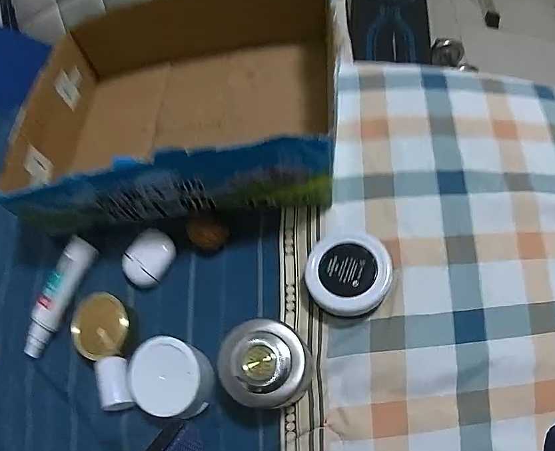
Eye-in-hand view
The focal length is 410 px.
Judging by eye, the white tube located at (55, 297) is 38 centimetres from the camera.
A straight line from the white case located at (147, 258) to the plaid cloth located at (476, 254) would be 30 centimetres long.
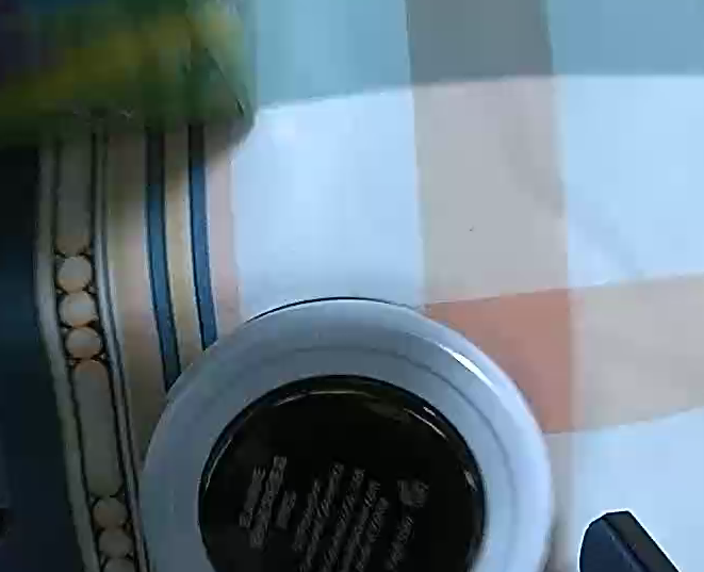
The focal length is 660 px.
Judging by eye, the black lid located at (345, 507) is 11 centimetres from the camera.
A straight line from point (451, 62) to the checked cloth located at (686, 31) would be 6 centimetres long.
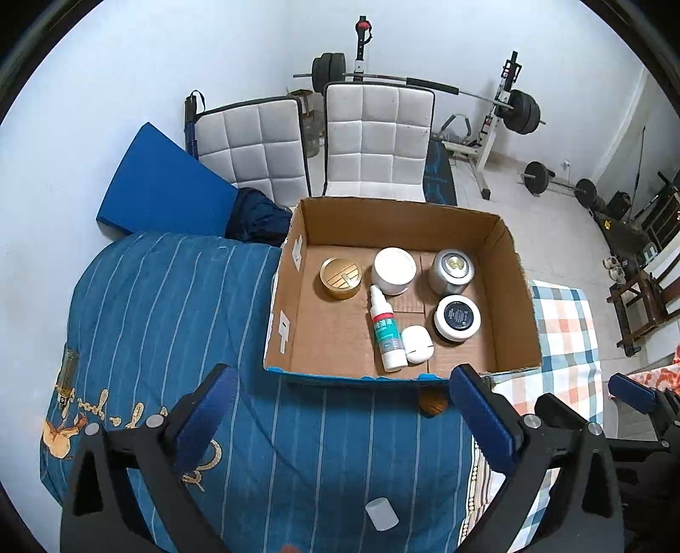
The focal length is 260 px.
Judging by eye, the black-lidded jar located at (457, 318) is 36 centimetres from the camera.
A straight line from the white spray bottle located at (386, 330) to the blue mat located at (166, 187) would be 65 centimetres long.
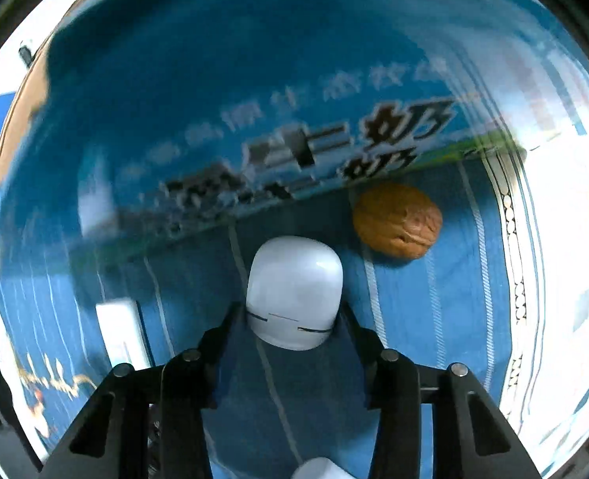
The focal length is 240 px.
Judging by eye, the white earbud case located at (293, 291) is 10 centimetres from the camera.
A straight line from the walnut located at (397, 224) to the white earbud case located at (293, 291) would be 5 centimetres long.
